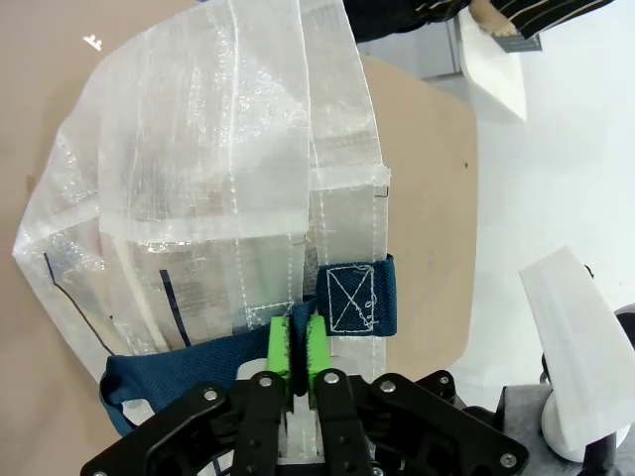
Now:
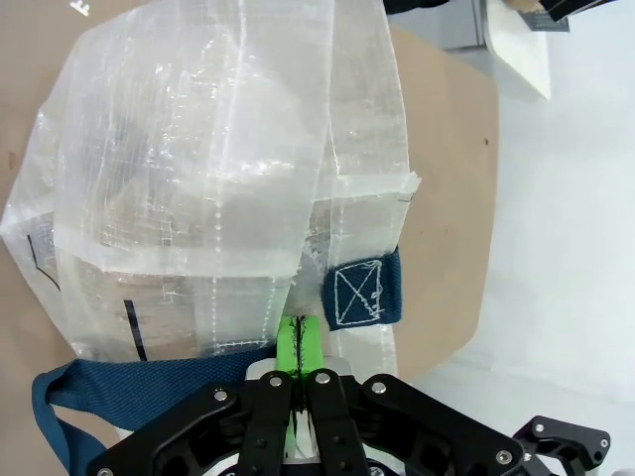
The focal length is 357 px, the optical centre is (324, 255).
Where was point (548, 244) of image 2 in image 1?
[532, 260]
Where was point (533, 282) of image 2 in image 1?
[520, 297]
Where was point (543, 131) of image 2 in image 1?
[521, 150]
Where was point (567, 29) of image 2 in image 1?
[539, 48]
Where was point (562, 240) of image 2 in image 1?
[546, 255]
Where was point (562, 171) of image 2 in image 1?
[541, 187]
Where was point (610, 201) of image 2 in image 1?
[591, 213]
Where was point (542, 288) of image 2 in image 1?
[530, 303]
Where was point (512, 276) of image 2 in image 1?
[499, 293]
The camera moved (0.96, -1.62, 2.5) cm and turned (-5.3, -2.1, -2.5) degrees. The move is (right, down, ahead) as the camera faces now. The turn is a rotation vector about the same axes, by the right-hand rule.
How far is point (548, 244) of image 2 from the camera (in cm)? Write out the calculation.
Match in image 1: (532, 260)
Lens distortion: too large to triangulate
Estimated depth ≈ 109.6 cm
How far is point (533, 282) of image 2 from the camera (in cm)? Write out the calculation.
Match in image 1: (520, 297)
Lens distortion: too large to triangulate
Estimated depth ≈ 114.7 cm
